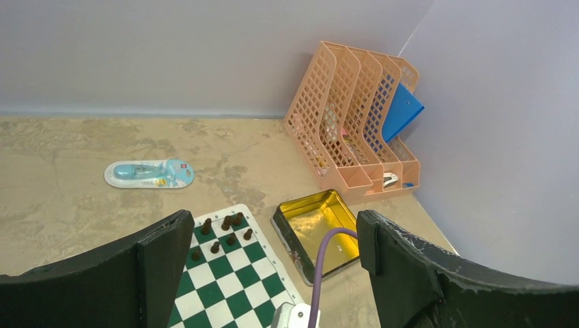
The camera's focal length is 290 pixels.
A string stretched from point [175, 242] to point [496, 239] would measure 35.1in.
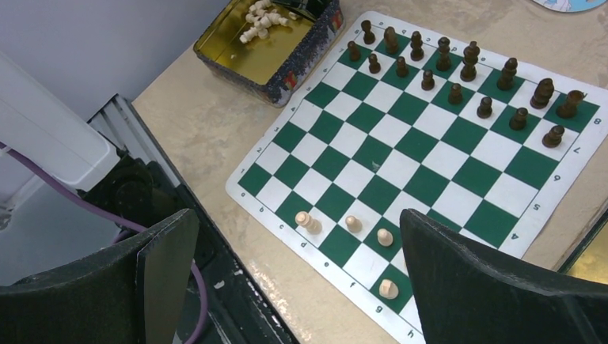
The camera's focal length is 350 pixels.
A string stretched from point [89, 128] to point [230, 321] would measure 10.1in.
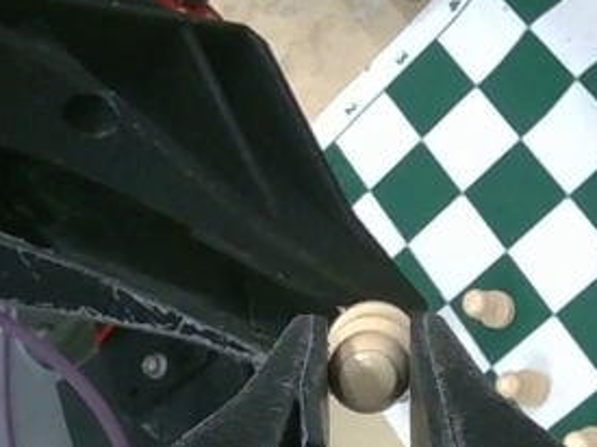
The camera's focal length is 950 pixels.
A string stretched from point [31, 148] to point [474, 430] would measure 4.1in.
